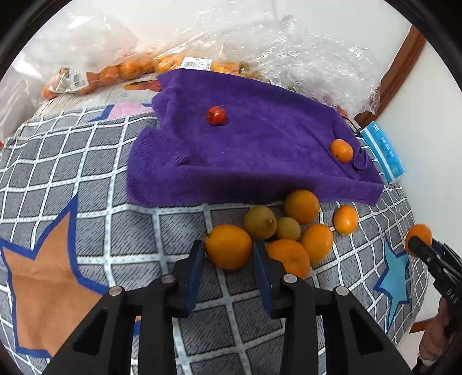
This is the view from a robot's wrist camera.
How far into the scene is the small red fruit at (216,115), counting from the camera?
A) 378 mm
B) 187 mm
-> B
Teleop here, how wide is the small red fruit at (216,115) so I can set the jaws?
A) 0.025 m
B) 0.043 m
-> A
